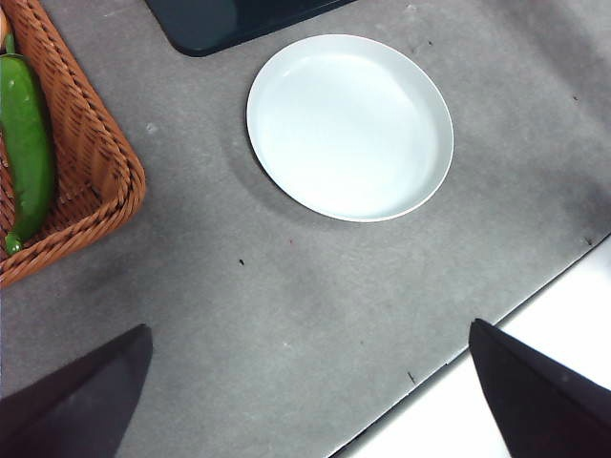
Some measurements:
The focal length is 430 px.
[request] Turning the image 90 degrees clockwise, in which half would the green cucumber land, bottom or top?
[reply] top
[request] To drag the green cucumber away from the centre of the photo, which way should it be pulled, right or left?
[reply] left
